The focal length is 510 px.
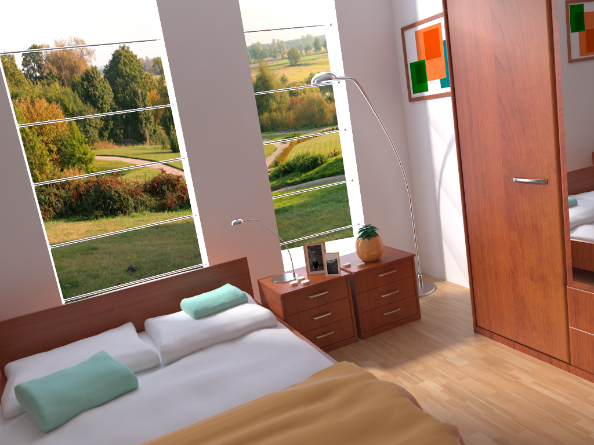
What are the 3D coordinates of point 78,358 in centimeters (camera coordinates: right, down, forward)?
(-105, 66, 248)

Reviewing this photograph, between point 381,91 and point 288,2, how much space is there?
2087mm

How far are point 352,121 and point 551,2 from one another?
68.0 inches

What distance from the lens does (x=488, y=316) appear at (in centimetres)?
280

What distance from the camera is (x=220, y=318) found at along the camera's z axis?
269cm

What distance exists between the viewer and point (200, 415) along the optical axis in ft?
6.37

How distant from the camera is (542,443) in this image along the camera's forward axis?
6.40 feet

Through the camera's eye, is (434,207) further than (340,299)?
Yes

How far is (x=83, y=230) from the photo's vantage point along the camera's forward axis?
195 inches

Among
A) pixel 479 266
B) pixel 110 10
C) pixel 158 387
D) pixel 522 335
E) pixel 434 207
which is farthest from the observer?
pixel 110 10

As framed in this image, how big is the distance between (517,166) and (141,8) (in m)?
3.99

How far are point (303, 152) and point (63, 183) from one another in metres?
2.39

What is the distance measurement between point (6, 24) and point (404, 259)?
397cm

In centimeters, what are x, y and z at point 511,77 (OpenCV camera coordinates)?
(97, -65, 231)

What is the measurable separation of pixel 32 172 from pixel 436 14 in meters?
3.69

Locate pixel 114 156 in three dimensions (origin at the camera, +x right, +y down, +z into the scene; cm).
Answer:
(-178, -64, 501)

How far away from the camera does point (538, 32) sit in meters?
2.14

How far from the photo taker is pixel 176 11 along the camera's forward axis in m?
3.09

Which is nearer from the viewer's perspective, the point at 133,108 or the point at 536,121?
the point at 536,121

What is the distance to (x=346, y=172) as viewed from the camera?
388 cm

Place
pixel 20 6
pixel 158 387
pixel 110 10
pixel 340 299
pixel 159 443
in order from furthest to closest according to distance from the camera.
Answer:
pixel 110 10 > pixel 20 6 > pixel 340 299 > pixel 158 387 > pixel 159 443

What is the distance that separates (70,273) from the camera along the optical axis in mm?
4927
